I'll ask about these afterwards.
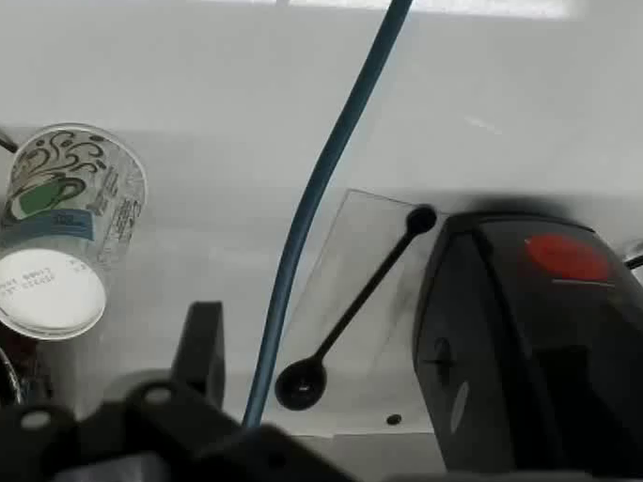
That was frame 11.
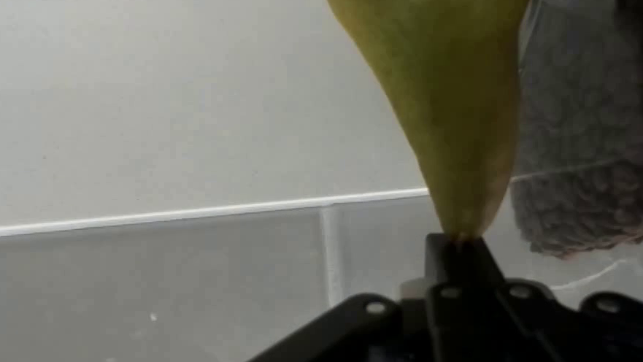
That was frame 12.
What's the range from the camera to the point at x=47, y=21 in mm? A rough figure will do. 250 millimetres
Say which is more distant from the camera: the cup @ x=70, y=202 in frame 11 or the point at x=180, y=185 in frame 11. The point at x=180, y=185 in frame 11
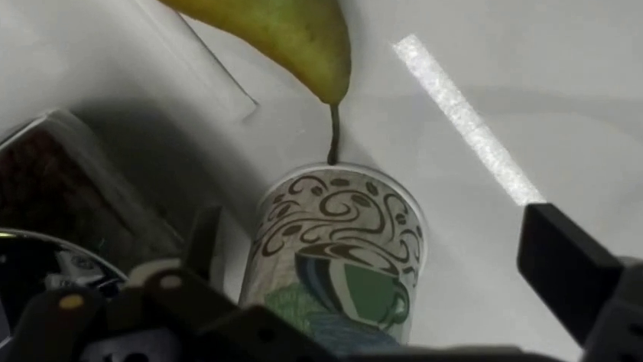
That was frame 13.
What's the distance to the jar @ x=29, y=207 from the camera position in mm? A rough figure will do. 183 millimetres
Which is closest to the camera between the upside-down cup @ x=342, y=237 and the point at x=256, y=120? The upside-down cup @ x=342, y=237
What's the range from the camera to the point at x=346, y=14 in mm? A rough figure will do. 231 millimetres
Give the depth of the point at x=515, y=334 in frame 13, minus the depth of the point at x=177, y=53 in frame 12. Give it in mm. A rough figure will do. 42 millimetres
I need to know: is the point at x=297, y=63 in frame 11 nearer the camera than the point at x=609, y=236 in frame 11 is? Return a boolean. True
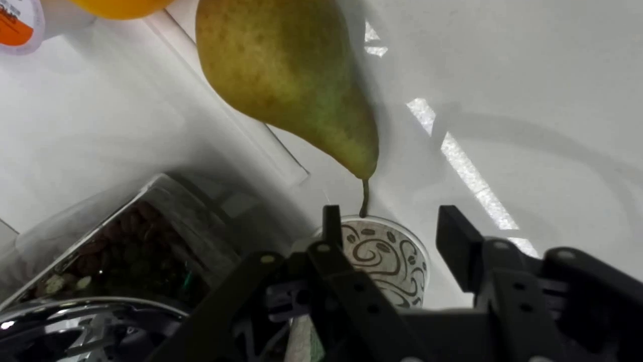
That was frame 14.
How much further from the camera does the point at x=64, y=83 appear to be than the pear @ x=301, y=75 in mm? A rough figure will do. 91 millimetres
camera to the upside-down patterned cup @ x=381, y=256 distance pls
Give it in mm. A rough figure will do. 214 millimetres
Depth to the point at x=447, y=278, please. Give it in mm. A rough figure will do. 249 millimetres
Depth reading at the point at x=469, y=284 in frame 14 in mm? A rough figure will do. 136 millimetres
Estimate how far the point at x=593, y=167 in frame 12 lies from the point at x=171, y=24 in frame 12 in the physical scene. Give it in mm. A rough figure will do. 193 millimetres
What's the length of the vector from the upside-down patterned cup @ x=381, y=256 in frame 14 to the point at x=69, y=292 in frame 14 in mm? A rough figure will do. 150 millimetres
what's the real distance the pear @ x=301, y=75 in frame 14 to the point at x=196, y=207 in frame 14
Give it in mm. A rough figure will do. 114 millimetres
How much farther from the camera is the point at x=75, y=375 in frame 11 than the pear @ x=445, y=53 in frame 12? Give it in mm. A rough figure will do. 390 millimetres
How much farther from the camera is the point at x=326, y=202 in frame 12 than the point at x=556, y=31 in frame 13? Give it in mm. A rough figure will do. 42 millimetres
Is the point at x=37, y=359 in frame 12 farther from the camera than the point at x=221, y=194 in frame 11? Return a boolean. False
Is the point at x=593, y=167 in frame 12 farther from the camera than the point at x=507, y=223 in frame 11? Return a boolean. False
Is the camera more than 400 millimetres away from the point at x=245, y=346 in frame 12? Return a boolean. False
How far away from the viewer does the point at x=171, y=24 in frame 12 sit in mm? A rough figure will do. 257 millimetres
